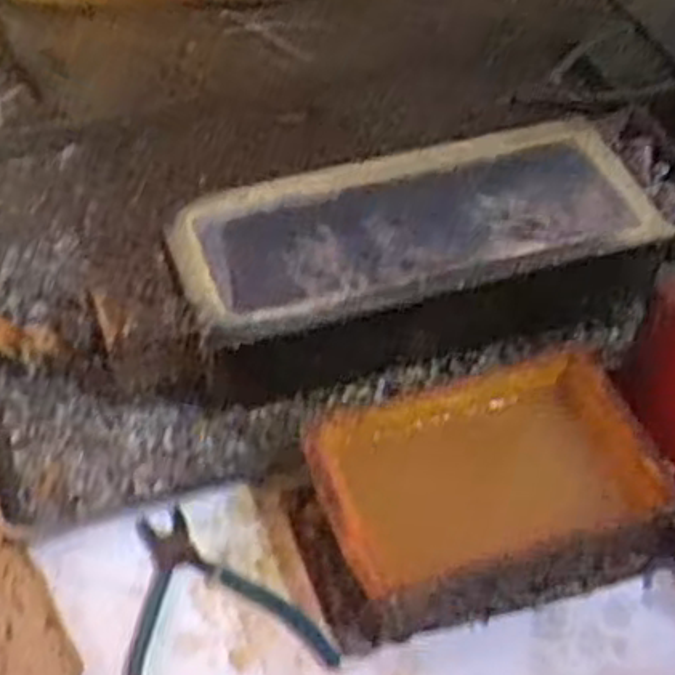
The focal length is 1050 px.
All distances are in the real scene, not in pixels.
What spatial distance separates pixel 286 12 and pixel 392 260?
483mm

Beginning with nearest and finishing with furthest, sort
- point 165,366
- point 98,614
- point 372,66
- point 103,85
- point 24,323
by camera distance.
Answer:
point 98,614 → point 165,366 → point 24,323 → point 103,85 → point 372,66

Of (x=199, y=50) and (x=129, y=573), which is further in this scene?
(x=199, y=50)

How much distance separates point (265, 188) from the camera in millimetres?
773

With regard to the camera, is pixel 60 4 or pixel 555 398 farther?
pixel 60 4

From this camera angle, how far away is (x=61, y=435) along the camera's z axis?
2.361 feet

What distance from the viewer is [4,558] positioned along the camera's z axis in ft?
2.14

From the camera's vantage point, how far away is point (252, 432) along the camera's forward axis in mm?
728

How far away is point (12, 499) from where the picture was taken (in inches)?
26.75

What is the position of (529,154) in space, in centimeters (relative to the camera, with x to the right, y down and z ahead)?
(15.0, -14.3, 82.2)

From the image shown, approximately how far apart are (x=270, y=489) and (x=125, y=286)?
17.2cm

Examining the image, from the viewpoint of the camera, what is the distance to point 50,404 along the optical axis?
740 mm

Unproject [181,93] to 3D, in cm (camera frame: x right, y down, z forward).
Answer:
(-16.2, -25.4, 110.1)

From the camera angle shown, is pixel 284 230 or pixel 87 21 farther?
pixel 87 21

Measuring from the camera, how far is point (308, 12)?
1129mm

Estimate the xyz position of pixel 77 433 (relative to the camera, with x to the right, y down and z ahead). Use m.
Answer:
(-0.179, 0.066, 0.723)

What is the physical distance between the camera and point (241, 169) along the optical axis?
0.96m

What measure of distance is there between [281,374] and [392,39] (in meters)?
0.59

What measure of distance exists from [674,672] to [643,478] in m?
0.12

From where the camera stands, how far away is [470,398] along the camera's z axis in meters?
0.69

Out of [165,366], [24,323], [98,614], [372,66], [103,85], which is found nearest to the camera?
[98,614]

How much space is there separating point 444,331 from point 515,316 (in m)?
0.06

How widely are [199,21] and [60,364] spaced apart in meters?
0.48
